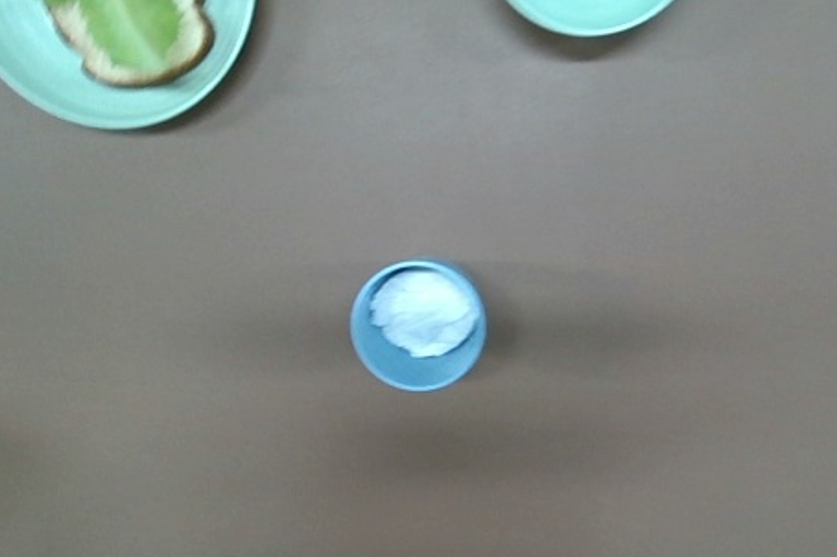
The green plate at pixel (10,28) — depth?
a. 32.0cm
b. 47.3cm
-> b.
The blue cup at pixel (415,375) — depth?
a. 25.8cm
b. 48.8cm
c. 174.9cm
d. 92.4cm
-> b.
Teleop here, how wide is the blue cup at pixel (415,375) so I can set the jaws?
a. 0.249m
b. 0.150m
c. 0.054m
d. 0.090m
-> d.
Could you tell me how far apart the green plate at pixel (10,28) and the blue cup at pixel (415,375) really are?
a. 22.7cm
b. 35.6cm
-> b.
